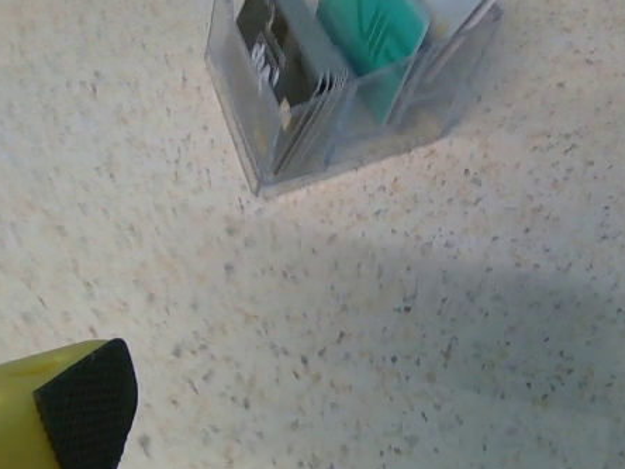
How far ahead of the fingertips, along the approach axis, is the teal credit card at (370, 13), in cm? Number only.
18.2
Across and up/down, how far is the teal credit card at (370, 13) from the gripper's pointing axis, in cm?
1.2 left and 2.3 up
